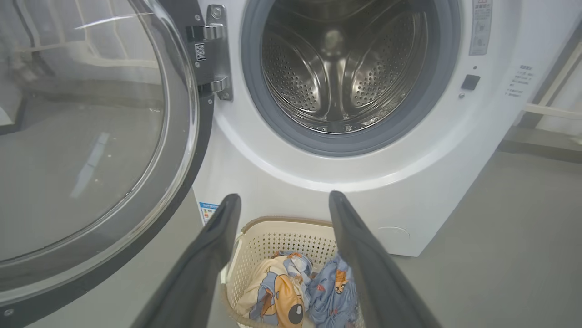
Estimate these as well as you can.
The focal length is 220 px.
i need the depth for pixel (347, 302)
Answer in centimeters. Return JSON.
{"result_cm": 37.8}
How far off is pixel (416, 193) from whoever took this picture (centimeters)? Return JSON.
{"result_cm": 39.5}
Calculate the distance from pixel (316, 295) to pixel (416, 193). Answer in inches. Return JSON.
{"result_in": 10.1}
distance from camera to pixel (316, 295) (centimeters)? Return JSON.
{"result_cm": 40.2}
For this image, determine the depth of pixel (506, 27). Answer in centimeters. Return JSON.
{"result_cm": 24.3}
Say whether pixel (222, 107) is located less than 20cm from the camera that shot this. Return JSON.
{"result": false}
